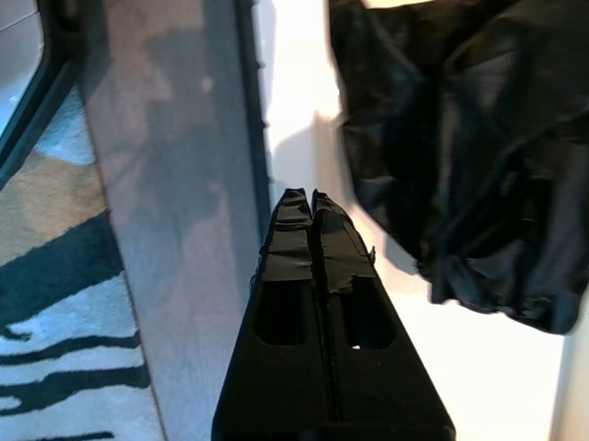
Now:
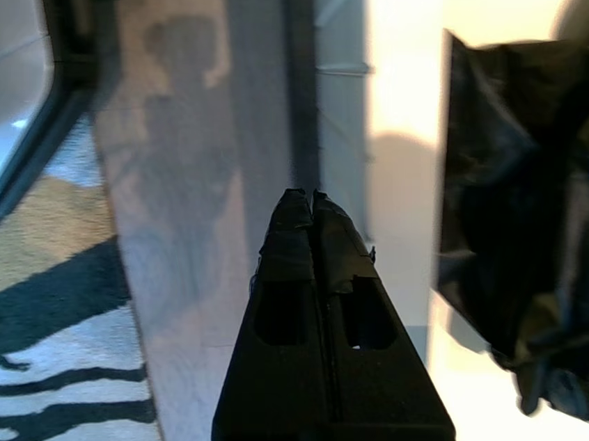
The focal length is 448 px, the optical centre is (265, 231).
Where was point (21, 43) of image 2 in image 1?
[18, 19]
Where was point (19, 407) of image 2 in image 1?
[22, 376]
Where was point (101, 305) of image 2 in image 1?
[96, 276]
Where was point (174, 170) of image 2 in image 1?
[160, 148]
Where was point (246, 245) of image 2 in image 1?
[228, 217]
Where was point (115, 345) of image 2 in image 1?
[109, 314]
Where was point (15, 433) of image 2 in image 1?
[19, 401]
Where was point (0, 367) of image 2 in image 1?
[3, 338]
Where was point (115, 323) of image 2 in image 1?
[109, 293]
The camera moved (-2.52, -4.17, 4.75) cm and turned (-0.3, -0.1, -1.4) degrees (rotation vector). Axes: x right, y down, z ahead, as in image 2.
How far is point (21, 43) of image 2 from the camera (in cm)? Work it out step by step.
In image 1: (18, 19)
Lens distortion: small
With the camera's turn undone = (18, 19) rotated by (0.3, 0.1, 1.4) degrees = (24, 10)
Shift in y = 10 - 43 = -33 px
Pixels from centre = 10 - 231 = -221 px
Depth = (focal length · move down - pixels from centre · move ahead) / shift = (448 · (-4.17) - (-221) · 4.75) / (-33) = (-1868.16 - (-1049.75)) / (-33) = -818.41 / (-33) = 24.8 cm
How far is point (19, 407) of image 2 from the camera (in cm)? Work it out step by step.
In image 1: (22, 376)
Lens distortion: small
With the camera's turn undone = (22, 376) rotated by (0.3, 0.1, 1.4) degrees = (20, 367)
Shift in y = 367 - 407 = -40 px
Pixels from centre = 367 - 231 = 136 px
Depth = (focal length · move down - pixels from centre · move ahead) / shift = (448 · (-4.17) - 136 · 4.75) / (-40) = (-1868.16 - 646) / (-40) = -2514.16 / (-40) = 62.9 cm
